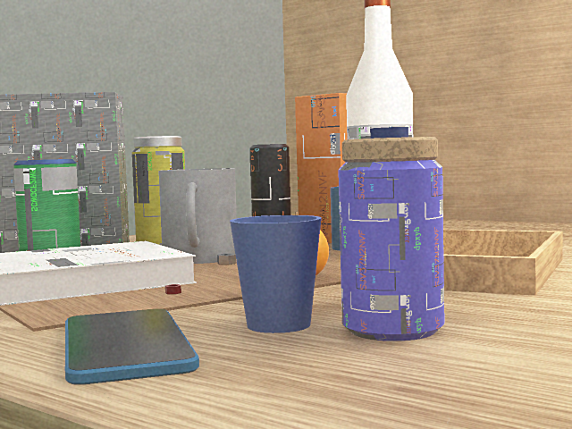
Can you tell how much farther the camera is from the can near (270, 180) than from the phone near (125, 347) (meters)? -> 0.525 m.
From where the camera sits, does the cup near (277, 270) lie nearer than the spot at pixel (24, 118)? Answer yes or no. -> Yes.
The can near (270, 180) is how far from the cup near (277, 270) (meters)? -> 0.483 m.
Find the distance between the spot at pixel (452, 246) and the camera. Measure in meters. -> 0.853 m.
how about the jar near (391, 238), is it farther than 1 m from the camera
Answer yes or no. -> No.
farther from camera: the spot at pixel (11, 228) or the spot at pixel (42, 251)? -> The spot at pixel (11, 228).
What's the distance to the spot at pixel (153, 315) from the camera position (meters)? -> 0.544 m.
